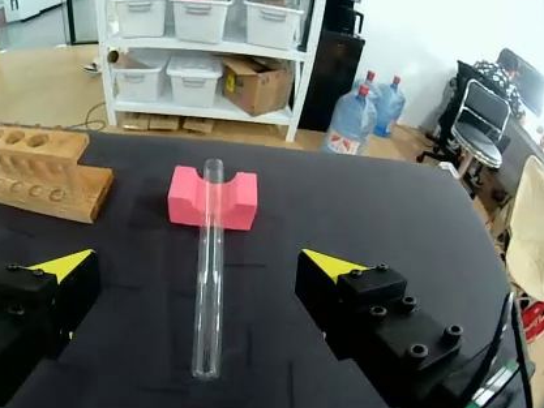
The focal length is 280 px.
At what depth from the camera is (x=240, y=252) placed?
0.828ft

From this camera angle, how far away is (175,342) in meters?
0.182

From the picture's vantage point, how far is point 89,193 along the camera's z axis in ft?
0.752

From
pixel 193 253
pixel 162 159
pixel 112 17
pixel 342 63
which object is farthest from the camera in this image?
pixel 342 63

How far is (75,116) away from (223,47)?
3.864 feet

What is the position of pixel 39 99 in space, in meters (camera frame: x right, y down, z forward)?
(-1.840, -0.793, 1.512)

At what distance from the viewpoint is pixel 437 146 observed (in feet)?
6.896

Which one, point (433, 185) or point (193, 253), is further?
point (433, 185)

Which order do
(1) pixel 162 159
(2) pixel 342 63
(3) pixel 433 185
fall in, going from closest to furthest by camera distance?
(1) pixel 162 159, (3) pixel 433 185, (2) pixel 342 63

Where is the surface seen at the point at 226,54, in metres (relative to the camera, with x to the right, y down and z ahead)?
(-0.241, -0.882, 1.441)

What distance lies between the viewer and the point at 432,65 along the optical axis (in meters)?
1.858

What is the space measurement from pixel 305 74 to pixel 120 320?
150.1cm

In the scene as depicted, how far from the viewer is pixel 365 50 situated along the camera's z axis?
176.4 cm

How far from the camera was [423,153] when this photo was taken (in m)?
1.962

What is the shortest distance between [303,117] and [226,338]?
1756 millimetres

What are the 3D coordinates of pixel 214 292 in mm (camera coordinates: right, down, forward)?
(-42, 72, 209)

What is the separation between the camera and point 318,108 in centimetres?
175.2

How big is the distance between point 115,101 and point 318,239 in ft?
5.179

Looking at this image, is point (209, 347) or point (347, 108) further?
point (347, 108)

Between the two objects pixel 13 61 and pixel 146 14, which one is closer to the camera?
pixel 146 14

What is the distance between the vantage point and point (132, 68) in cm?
123.9

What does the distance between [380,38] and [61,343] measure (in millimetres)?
2246

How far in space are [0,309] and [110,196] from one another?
23.5cm
